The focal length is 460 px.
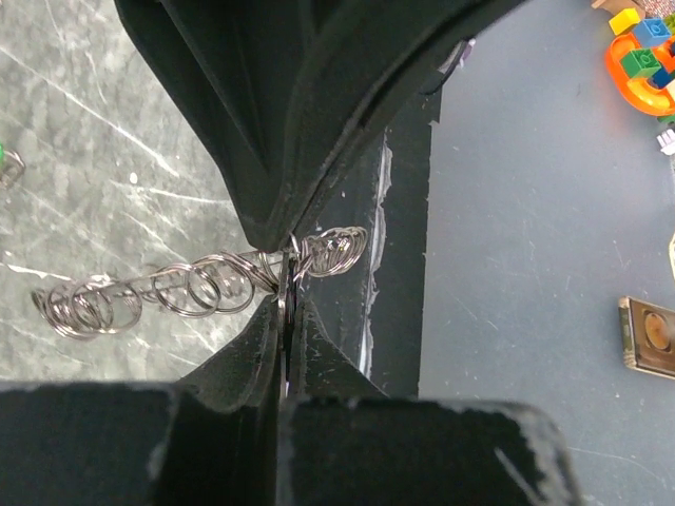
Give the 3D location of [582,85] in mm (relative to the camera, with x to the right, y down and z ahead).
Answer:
(317, -217, 607)

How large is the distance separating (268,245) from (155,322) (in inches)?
8.35

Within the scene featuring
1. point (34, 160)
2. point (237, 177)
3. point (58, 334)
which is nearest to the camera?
point (237, 177)

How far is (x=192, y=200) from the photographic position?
346mm

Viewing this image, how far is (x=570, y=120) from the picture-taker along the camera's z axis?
1.884ft

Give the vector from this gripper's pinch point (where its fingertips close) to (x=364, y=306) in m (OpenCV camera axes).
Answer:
(0.037, 0.026, 0.230)

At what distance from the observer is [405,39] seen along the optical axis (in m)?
0.06

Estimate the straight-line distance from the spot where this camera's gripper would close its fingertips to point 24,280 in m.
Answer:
0.23

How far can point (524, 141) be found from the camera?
20.67 inches

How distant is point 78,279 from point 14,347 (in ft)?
0.18

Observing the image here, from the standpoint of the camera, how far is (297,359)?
0.306 ft

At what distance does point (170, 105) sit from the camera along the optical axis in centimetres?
35.9

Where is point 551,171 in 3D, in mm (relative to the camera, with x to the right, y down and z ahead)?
(241, -93, 530)

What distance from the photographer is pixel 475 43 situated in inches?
21.05

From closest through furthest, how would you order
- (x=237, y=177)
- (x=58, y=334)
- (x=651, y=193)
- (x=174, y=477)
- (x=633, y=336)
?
(x=174, y=477), (x=237, y=177), (x=58, y=334), (x=633, y=336), (x=651, y=193)

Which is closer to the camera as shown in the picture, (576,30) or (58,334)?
(58,334)

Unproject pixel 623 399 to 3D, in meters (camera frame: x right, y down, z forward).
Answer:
(0.292, 0.149, 0.479)

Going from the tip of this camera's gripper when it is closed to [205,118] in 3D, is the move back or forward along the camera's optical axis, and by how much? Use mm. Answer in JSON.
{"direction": "back", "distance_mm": 30}

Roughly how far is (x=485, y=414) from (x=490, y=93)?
550 mm

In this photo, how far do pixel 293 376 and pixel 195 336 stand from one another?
0.835 ft

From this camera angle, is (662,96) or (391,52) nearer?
(391,52)

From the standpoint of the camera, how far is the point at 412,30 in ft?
0.20

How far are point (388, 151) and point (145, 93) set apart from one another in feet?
0.72

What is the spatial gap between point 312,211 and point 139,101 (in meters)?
0.30

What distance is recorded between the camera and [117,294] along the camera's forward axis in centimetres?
30.4

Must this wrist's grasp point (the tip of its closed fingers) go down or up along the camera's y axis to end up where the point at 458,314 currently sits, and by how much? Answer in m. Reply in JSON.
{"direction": "down", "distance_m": 0.037}

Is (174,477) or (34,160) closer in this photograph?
(174,477)
